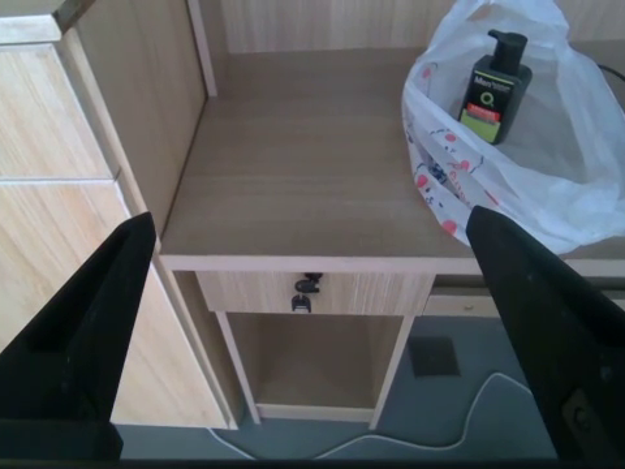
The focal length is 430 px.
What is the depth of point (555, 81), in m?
0.499
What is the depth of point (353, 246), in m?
0.453
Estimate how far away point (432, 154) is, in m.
0.457
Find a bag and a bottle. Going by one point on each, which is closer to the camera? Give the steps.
Bag: pixel (557, 186), depth ~ 34.7 cm
Bottle: pixel (499, 80), depth ~ 48.2 cm
Compare the depths: 34.7 < 48.2
Answer: bag
